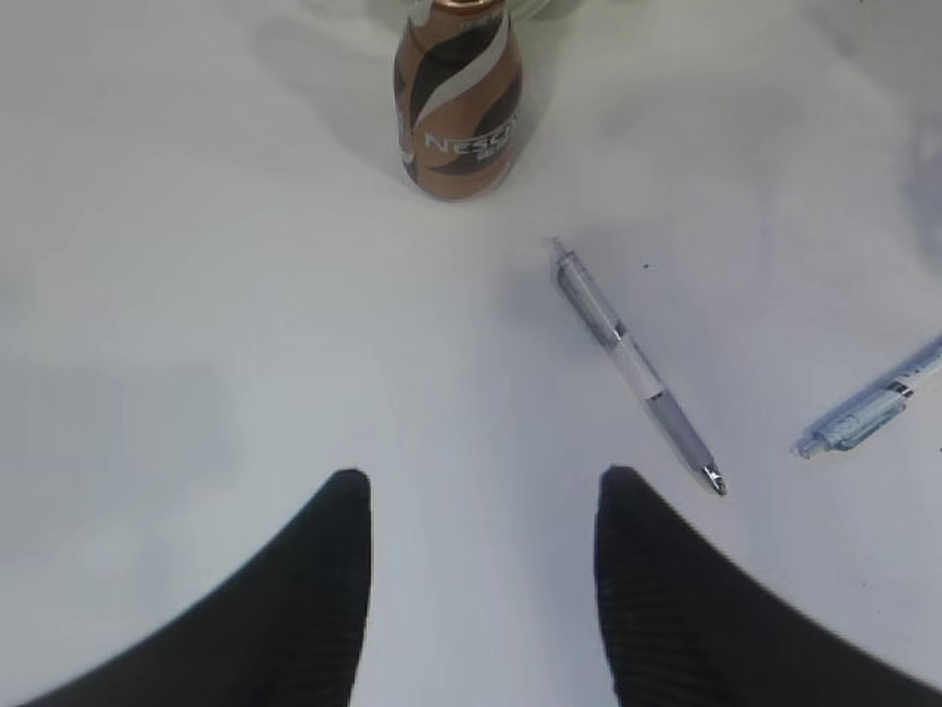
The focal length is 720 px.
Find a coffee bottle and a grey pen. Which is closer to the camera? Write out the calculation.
Coffee bottle: pixel (458, 103), depth ≈ 29.6 cm
Grey pen: pixel (633, 370), depth ≈ 35.5 cm
Depths: 29.6 < 35.5
Answer: coffee bottle
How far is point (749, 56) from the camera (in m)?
0.412
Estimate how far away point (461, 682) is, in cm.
32.1
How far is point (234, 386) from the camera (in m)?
0.351
